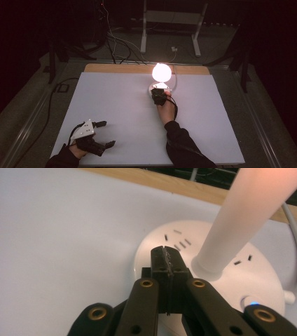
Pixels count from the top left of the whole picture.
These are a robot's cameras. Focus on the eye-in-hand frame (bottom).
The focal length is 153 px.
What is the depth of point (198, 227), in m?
0.15
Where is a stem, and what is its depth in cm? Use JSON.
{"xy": [239, 220], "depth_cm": 7.4}
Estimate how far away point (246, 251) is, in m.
0.13
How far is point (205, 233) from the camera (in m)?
0.14
